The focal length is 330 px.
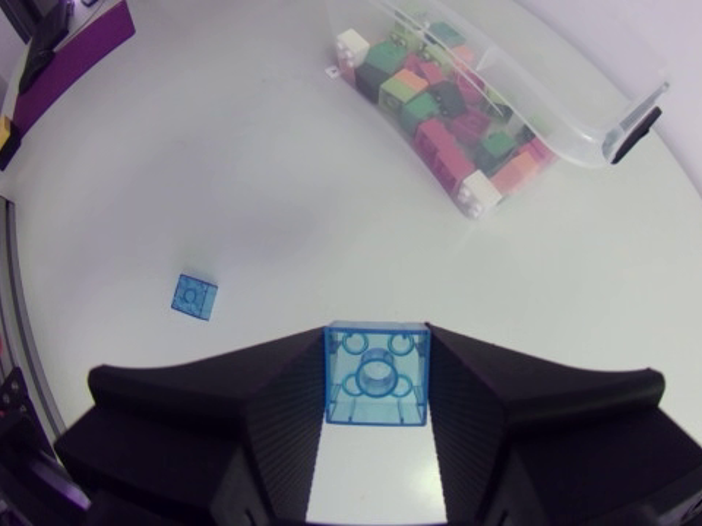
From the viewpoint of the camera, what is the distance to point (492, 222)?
0.286 meters

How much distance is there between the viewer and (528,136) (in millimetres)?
153

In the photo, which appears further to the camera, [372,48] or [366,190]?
[366,190]

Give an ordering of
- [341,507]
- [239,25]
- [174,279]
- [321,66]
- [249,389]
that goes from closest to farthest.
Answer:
1. [249,389]
2. [341,507]
3. [174,279]
4. [321,66]
5. [239,25]

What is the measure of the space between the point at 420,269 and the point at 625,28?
47.8 cm

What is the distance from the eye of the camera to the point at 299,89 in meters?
0.329

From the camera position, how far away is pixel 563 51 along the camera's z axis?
353 millimetres

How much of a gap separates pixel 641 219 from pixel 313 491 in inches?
17.84

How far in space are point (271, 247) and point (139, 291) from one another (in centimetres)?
14.5

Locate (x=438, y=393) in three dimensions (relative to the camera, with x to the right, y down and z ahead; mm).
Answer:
(22, 35, 81)

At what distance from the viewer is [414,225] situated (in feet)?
0.940

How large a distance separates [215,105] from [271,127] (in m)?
0.084

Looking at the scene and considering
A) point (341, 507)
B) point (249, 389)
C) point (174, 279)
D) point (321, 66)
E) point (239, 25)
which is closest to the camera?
point (249, 389)

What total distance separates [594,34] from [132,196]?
674 millimetres

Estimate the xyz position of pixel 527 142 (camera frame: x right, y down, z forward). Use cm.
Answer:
(9.6, -6.6, 15.6)

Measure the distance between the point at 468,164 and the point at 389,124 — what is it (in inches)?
3.87

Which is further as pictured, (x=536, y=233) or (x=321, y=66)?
(x=321, y=66)

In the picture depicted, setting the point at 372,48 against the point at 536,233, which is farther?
the point at 536,233

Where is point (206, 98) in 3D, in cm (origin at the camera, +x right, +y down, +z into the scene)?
(-17.4, -18.9, 33.2)

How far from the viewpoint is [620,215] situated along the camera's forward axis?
0.933 ft

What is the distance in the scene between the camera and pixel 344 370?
9.6cm

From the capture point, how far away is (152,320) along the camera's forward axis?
0.271 m

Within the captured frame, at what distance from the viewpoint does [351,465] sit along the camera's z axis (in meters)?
0.238
